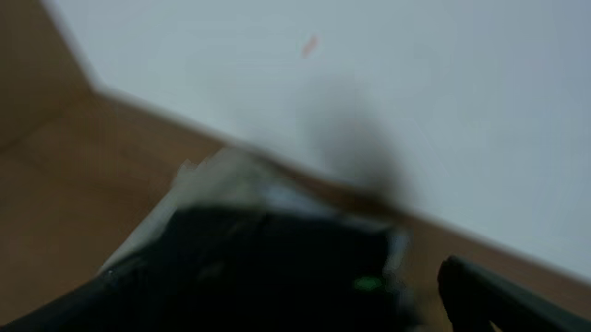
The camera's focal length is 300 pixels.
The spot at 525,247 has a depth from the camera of 31.8 centimetres.
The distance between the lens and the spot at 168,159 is 38.7 centimetres.
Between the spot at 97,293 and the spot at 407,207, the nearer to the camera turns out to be the spot at 97,293.
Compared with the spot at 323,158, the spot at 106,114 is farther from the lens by 7.1 centimetres.
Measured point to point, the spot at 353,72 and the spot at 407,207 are 18.1 centimetres apart.
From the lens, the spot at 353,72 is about 26.5 centimetres away.
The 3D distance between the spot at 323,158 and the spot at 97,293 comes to 30.6 centimetres.
